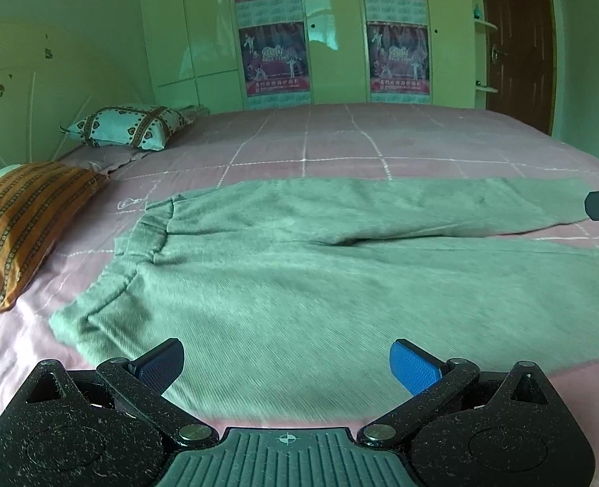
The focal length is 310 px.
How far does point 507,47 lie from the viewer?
170.6 cm

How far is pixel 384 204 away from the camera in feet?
1.315

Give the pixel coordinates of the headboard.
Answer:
[14,80]

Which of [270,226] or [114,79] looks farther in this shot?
[114,79]

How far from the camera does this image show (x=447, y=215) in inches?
14.06

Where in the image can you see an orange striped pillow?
(14, 232)

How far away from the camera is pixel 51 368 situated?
69 millimetres

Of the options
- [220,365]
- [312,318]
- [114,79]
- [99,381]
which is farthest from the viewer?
[114,79]

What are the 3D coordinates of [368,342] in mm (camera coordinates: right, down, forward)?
(48, 67, 205)

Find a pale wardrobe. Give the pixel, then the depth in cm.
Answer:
[339,38], 158.1 cm

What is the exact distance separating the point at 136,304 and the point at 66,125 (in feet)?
4.077

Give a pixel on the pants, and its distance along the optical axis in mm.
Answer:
[309,270], 277 mm

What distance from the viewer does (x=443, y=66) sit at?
62.60 inches

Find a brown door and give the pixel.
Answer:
(519, 46)

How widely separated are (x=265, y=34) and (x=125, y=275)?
1857 millimetres

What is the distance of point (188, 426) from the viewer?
59mm

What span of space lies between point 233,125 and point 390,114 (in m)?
0.525

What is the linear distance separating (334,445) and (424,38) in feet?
6.895

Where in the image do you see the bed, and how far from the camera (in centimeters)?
(372, 143), 64.2 centimeters

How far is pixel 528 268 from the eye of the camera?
24.2 cm

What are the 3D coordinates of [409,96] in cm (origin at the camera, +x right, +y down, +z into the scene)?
(68.6, -92.4, 172.8)

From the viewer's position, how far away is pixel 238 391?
0.179 meters

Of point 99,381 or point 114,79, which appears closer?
point 99,381
